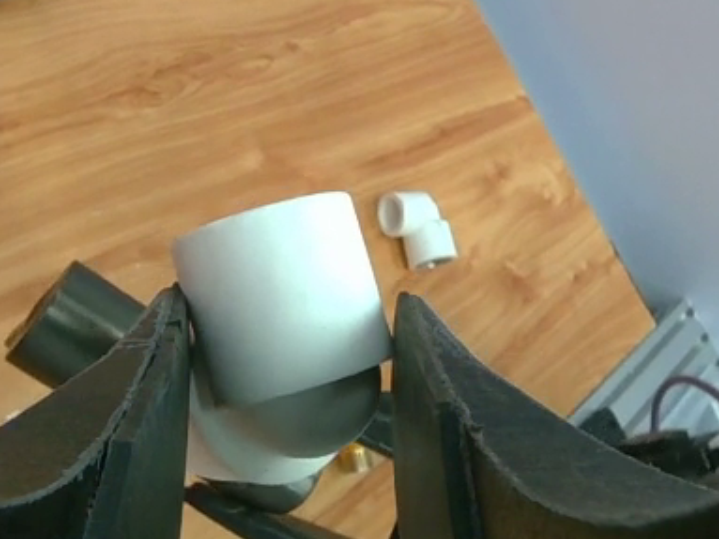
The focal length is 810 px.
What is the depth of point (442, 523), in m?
0.09
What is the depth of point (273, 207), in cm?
13.1
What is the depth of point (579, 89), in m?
0.83
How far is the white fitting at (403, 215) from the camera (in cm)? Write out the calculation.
Actual size: about 4.6 cm
Edges: (378, 215), (440, 215)
Size in pixels = 440 - 378 = 62 px
Depth = focal length * actual size / size in pixels = 810 * 4.6 / 62 = 60.1 cm
